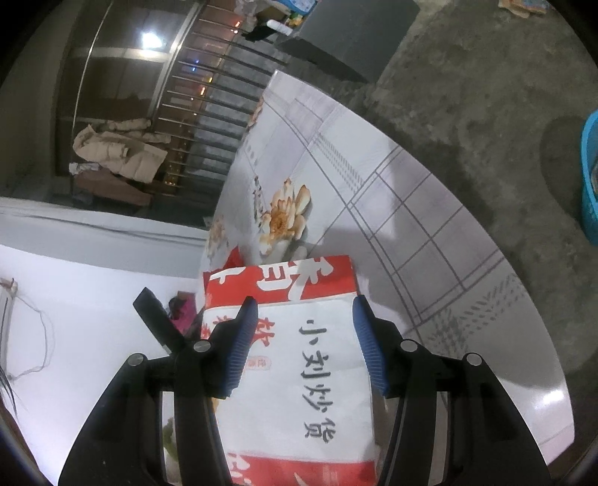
Given the spot at [210, 298] and the spot at [157, 94], return the one farther from the camera.
The spot at [157, 94]
Report the depth value at the spot at [246, 85]. [centimeters]
177.5cm
From this vantage point, how far off is the spot at [408, 349]? [centimeters]
7.0cm
Give me the direct distance from the spot at [157, 94] to the spot at [374, 372]. [centimeters]
249.3cm
Depth reading at the spot at [130, 193]? [centimeters]
150.5cm
What depth would a depth sensor at the camera report for the spot at [374, 372]? [centimeters]
7.5cm
